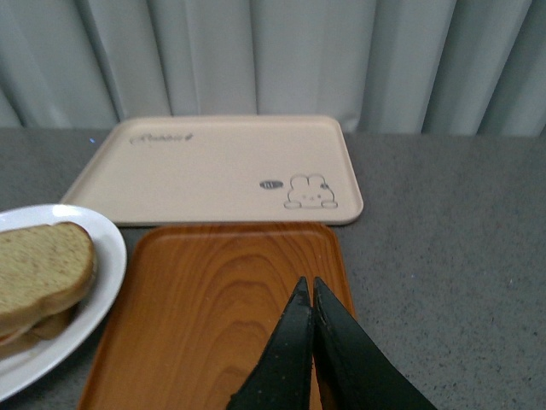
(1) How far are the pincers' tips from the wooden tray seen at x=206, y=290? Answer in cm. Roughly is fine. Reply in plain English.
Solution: The gap from the gripper tips to the wooden tray seen at x=206, y=290 is around 25 centimeters.
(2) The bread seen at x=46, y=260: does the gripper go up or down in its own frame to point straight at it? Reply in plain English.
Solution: To aim directly at the bread seen at x=46, y=260, the end effector must shift, in its own frame, down.
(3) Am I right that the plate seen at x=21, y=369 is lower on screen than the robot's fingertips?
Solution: Yes.
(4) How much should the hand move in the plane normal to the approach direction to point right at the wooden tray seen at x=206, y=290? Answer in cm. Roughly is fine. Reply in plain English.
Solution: The alignment correction needed for the wooden tray seen at x=206, y=290 in the gripper frame is 7 centimeters to the left and 17 centimeters down.
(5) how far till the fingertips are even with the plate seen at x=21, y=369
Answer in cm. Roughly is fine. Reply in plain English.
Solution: The forward distance from the fingertips along the gripper's axis to the plate seen at x=21, y=369 is 8 centimeters.
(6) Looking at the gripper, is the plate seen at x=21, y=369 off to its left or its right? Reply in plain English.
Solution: For alignment with the plate seen at x=21, y=369, the direction of travel is left.
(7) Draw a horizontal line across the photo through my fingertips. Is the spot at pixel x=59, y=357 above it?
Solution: No.
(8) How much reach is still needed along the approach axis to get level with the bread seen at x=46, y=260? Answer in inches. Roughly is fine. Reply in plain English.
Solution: The gripper's remaining advance to be level with the bread seen at x=46, y=260 is 6 inches.
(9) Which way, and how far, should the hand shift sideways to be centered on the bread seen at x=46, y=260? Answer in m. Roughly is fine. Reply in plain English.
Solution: The side-to-side move that centers the gripper on the bread seen at x=46, y=260 is 0.20 meters to the left.
